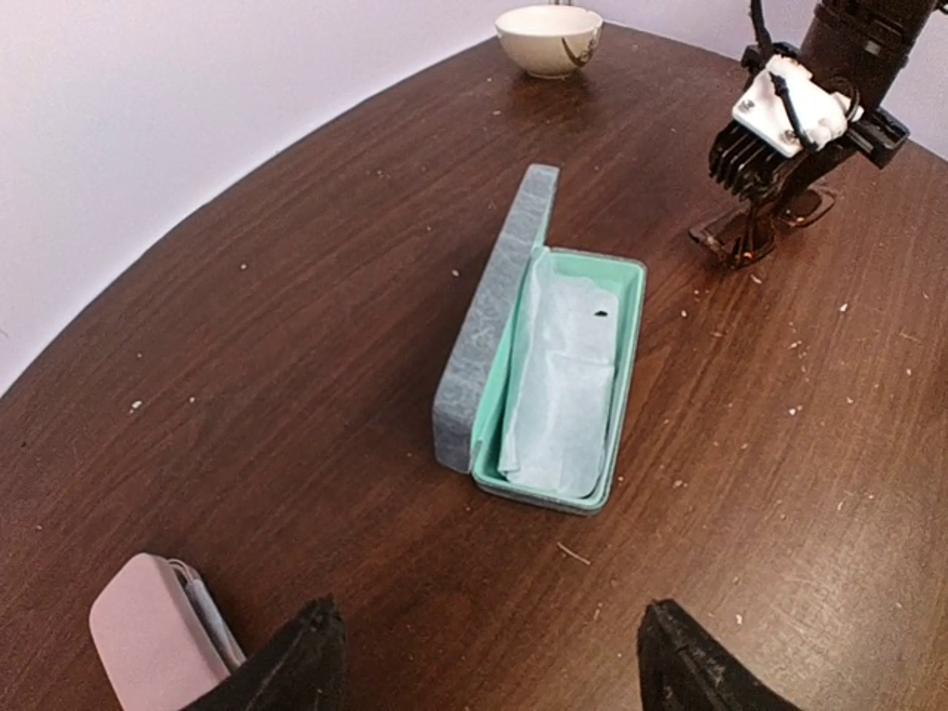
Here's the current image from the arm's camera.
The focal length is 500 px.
Question: In your own frame, how far and which ways do you need to move to touch the teal case at (471,391)?
Answer: 0.8 cm to the left, 0.5 cm up, 9.9 cm forward

Question: What three-part shift, in the hand's frame, reaches the pink case at (163,662)?
[A] 15.3 cm to the right, 10.9 cm down, 3.6 cm forward [B] 15.3 cm to the right, 10.9 cm up, 3.6 cm forward [C] 15.3 cm to the left, 10.9 cm up, 3.6 cm forward [D] 15.3 cm to the left, 10.9 cm down, 3.6 cm forward
Answer: D

